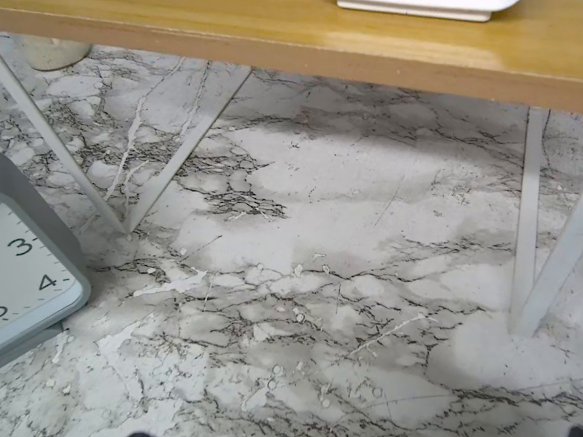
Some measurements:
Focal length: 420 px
[request] Can you tell me whether the spot at pixel x=19, y=332 or the spot at pixel x=581, y=81 is closer to the camera?
(A) the spot at pixel x=581, y=81
(B) the spot at pixel x=19, y=332
[reply] A
[request] Out of the spot at pixel x=513, y=261 and the spot at pixel x=142, y=189, which is closer in?
(A) the spot at pixel x=513, y=261
(B) the spot at pixel x=142, y=189
[reply] A
[request] Which is nearer to the camera, would you say: the spot at pixel x=250, y=53 or the spot at pixel x=463, y=417?
(A) the spot at pixel x=250, y=53
(B) the spot at pixel x=463, y=417
[reply] A
[request] Between the spot at pixel x=142, y=189 and the spot at pixel x=463, y=417, what's the distance?
(A) 0.627m
(B) 0.294m
[reply] B
